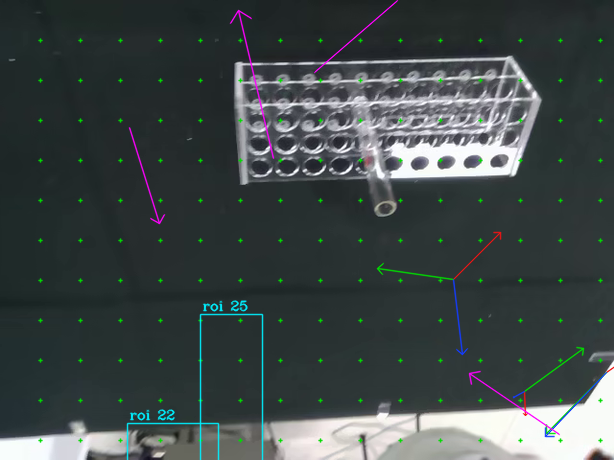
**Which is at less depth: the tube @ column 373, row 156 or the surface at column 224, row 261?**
The tube @ column 373, row 156

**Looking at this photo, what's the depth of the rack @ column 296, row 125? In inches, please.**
20.2 in

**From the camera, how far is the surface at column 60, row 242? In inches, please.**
25.8 in

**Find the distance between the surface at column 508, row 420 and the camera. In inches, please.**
96.4 in

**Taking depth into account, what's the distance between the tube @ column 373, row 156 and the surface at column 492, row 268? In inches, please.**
12.9 in

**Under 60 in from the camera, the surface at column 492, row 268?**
Yep

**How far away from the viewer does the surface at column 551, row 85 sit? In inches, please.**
21.7 in

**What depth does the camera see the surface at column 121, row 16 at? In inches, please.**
19.0 in

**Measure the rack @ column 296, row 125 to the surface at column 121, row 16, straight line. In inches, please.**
6.6 in

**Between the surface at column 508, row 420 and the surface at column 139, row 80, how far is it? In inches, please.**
92.7 in

